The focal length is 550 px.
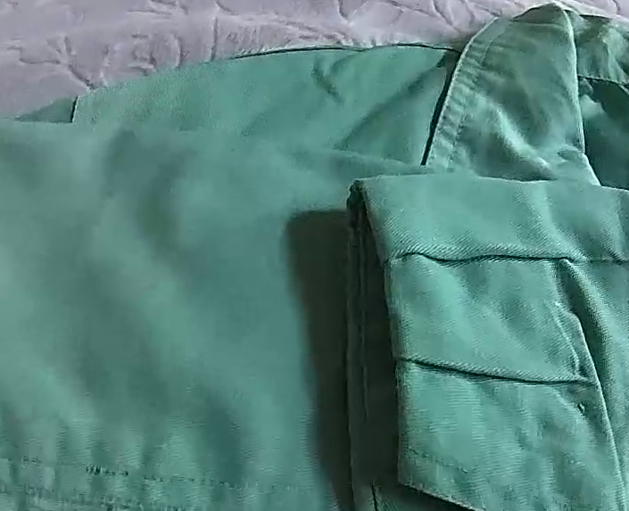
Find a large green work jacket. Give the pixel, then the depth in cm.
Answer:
(141, 349), 12.7 cm

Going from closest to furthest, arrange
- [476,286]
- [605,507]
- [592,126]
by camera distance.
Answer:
[605,507] < [476,286] < [592,126]

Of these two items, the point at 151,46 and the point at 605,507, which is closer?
the point at 605,507

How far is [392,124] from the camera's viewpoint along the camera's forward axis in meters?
0.173

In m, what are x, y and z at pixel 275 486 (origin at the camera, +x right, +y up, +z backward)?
(-0.008, -0.049, -0.110)

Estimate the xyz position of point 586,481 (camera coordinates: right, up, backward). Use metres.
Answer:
(0.065, -0.050, -0.111)

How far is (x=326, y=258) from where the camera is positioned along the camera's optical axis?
145mm

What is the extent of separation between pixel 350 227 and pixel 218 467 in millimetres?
72

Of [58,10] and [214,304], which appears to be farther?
[58,10]

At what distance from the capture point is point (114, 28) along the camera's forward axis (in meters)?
0.217

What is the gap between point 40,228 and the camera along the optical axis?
146 mm

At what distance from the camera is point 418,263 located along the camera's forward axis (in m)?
0.140

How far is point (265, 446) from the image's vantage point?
0.116 meters

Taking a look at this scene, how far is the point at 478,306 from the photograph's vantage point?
135 mm

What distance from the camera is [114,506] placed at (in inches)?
4.16

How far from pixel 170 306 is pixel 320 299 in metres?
0.037

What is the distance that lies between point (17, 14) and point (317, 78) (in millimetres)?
159

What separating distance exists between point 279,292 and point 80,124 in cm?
9.5
